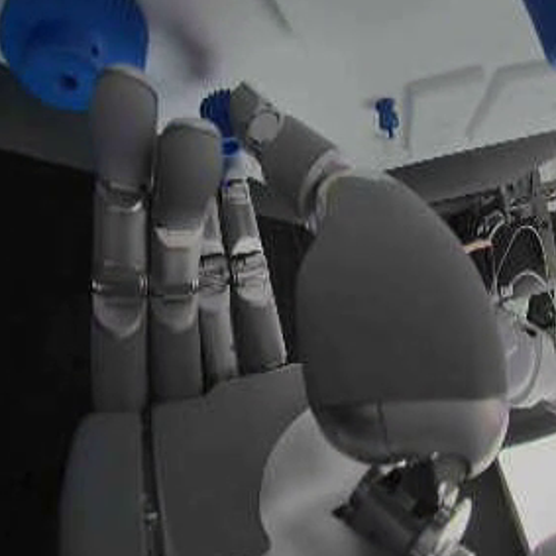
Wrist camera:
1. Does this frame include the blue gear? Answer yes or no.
Yes
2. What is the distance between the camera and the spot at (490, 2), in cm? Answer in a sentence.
The depth at the spot at (490, 2) is 6.0 centimetres.
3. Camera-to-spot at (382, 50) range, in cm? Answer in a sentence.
Looking through the camera, the spot at (382, 50) is about 10.0 centimetres away.
